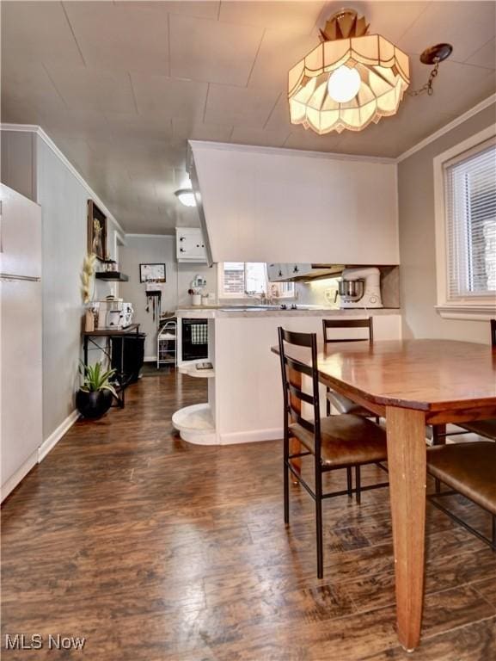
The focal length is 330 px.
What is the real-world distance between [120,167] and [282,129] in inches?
63.2

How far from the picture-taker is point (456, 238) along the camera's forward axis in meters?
2.54

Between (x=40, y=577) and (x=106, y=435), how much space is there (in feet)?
5.21

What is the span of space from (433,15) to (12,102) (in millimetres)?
2436

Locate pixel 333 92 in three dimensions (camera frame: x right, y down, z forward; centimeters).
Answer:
(39, -108, 151)

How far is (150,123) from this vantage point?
239 centimetres

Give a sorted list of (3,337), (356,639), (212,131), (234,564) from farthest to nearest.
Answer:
(212,131)
(3,337)
(234,564)
(356,639)

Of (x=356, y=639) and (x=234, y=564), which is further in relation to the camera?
(x=234, y=564)

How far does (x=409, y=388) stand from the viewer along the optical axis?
108cm

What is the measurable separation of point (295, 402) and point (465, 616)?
3.30ft

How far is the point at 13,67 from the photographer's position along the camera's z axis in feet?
5.96

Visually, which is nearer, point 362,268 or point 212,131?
point 212,131

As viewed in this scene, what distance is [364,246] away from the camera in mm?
3090

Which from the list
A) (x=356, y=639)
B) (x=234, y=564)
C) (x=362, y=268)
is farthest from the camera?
(x=362, y=268)

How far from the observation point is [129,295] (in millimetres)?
6242

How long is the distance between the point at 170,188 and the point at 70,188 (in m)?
1.03

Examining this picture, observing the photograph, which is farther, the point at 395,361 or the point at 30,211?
the point at 30,211

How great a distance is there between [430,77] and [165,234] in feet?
16.6

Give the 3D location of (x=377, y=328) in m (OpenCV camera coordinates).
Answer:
(1.21, -0.02, 3.10)

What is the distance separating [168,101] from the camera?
213 centimetres

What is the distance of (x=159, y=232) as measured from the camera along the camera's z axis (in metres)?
6.12

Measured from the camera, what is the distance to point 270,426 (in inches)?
110

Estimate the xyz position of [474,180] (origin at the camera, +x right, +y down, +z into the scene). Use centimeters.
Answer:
(164, -109, 241)
